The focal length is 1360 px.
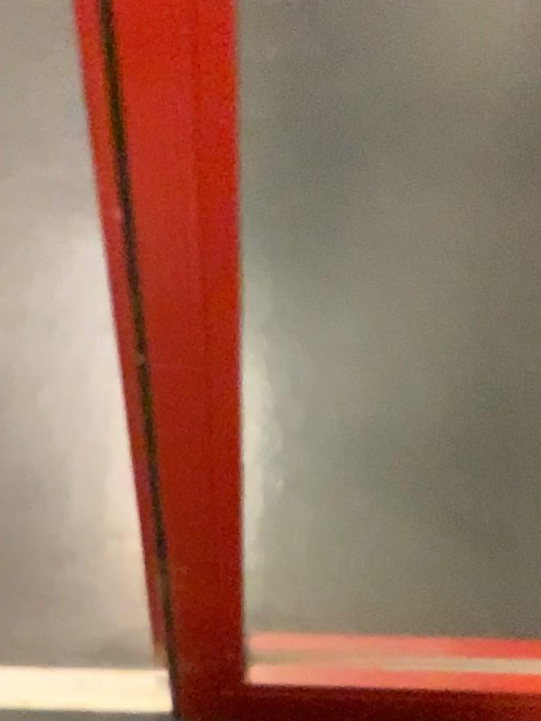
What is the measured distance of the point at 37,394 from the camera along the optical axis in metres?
1.57

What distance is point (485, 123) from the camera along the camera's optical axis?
1909 mm

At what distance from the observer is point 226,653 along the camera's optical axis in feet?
3.81

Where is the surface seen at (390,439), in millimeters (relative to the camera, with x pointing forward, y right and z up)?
(1542, 136, -90)

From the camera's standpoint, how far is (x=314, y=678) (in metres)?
1.23

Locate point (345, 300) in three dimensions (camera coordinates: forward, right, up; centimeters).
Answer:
(168, 9, 7)

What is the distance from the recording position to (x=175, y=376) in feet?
2.91

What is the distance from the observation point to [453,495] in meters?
1.49

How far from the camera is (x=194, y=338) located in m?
0.86

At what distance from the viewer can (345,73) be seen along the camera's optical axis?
77.5 inches

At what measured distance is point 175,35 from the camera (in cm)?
68

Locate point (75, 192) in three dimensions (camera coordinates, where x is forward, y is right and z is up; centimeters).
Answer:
(179, -26, 22)
